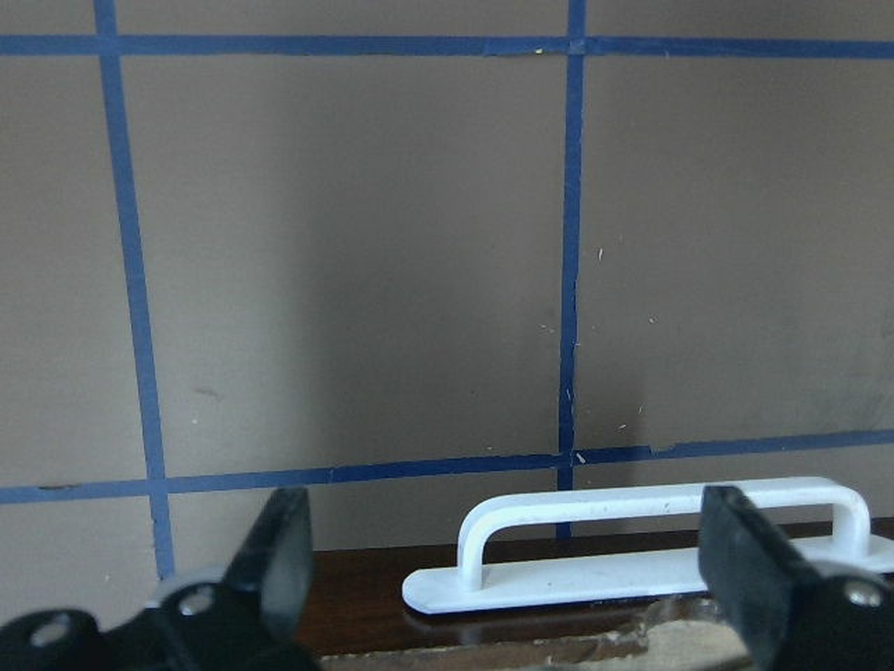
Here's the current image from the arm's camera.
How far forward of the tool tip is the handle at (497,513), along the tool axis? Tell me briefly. Still 0.069 m.
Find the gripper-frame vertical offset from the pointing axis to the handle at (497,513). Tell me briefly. Jog 0.041 m down.
